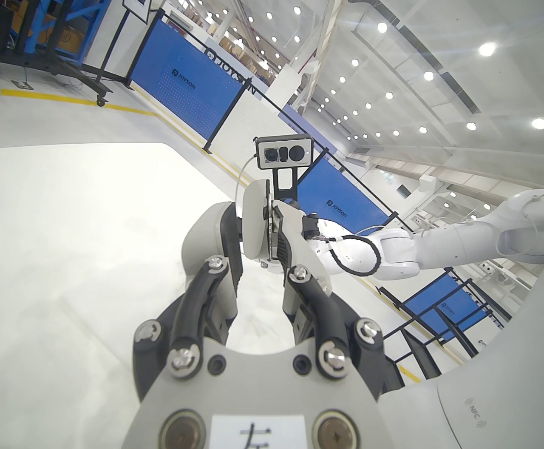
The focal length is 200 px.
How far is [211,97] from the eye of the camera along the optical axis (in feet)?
9.861

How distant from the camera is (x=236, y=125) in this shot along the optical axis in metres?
3.151

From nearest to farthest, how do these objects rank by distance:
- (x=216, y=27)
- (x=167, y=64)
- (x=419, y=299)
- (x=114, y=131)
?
(x=114, y=131), (x=167, y=64), (x=419, y=299), (x=216, y=27)

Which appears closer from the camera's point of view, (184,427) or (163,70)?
(184,427)

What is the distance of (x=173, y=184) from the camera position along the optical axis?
0.504m

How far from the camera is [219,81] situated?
9.531 feet

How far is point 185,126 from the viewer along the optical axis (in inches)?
130.82

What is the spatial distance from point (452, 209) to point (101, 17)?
8.392 meters

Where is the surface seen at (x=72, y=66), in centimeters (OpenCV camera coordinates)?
(-188.5, -155.6, 178.6)

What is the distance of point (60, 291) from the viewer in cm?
20.3

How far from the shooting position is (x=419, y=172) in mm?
5871

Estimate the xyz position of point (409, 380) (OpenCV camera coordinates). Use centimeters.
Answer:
(171.5, 183.8, 223.9)

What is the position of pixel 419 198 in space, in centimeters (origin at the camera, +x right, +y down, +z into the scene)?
(451.4, -75.6, 573.3)

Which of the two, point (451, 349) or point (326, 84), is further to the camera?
point (326, 84)

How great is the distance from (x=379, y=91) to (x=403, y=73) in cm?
101.1

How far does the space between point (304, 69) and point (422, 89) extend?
279.9cm

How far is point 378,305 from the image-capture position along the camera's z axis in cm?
353.7

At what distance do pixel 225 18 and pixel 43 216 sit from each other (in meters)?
7.769

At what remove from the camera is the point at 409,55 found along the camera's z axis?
376.2 cm

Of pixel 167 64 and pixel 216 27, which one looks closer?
pixel 167 64

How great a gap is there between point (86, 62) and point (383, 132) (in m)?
7.445

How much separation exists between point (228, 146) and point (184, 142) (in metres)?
0.683

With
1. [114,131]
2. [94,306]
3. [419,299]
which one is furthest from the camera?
[419,299]
